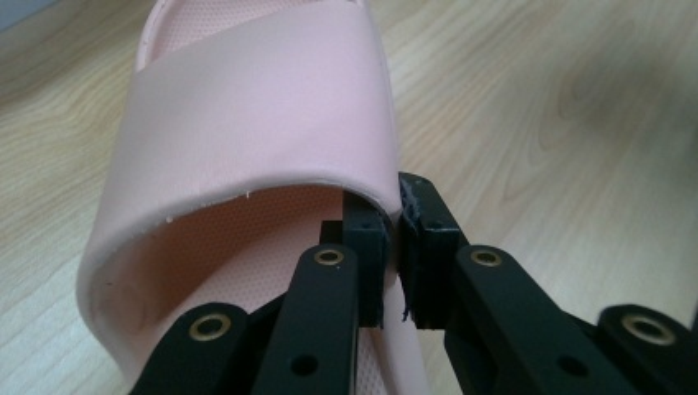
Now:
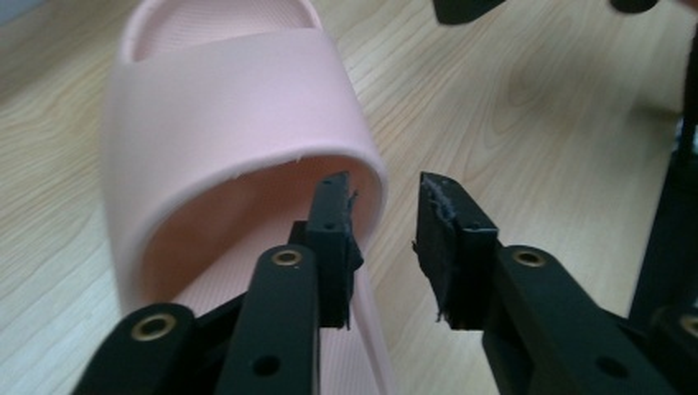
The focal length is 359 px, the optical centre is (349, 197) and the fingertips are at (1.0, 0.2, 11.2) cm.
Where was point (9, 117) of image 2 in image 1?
[35, 112]
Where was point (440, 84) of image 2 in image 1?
[484, 91]
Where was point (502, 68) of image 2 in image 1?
[553, 76]
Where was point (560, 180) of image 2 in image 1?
[611, 203]
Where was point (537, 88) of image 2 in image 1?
[591, 99]
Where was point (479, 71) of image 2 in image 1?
[528, 79]
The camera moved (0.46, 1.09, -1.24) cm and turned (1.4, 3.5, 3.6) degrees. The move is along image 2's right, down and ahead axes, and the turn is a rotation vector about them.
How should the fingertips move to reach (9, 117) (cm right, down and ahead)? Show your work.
Match in image 1: (35, 112)
Lens distortion: small
With the camera's turn undone = (35, 112) rotated by (-1.4, -3.5, -3.6) degrees = (-9, 138)
Parallax in y = 138 − 117 = 21 px
Pixels from centre = 138 − 197 = -59 px
Depth = (focal length × move down − pixels from centre × move ahead) / parallax = (359 × 1.09 − (-59) × (-1.24)) / 21 = (391.31 − 73.16) / 21 = 318.15 / 21 = 15.1 cm
Right of the camera ≈ -14.5 cm
Down from the camera ≈ -3.4 cm
From the fingertips = (right, down, depth) − fingertips = (-14.5, -3.4, 15.1) − (1.0, 0.2, 11.2) = (-15.5, -3.6, 3.9) cm
Between the fingers? no
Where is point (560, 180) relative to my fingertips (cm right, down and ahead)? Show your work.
Match in image 1: (611, 203)
Lens distortion: small
With the camera's turn undone = (611, 203) rotated by (-1.4, -3.5, -3.6) degrees = (579, 196)
Parallax in x = 579 − 560 = 19 px
Pixels from centre = 579 − 349 = 230 px
Depth = (focal length × move right − pixels from centre × move ahead) / parallax = (359 × 0.46 − 230 × (-1.24)) / 19 = (165.14 − (-285.2)) / 19 = 450.34 / 19 = 23.7 cm
Right of the camera ≈ 14.1 cm
Down from the camera ≈ -1.2 cm
From the fingertips = (right, down, depth) − fingertips = (14.1, -1.2, 23.7) − (1.0, 0.2, 11.2) = (13.1, -1.4, 12.5) cm
Between the fingers? no
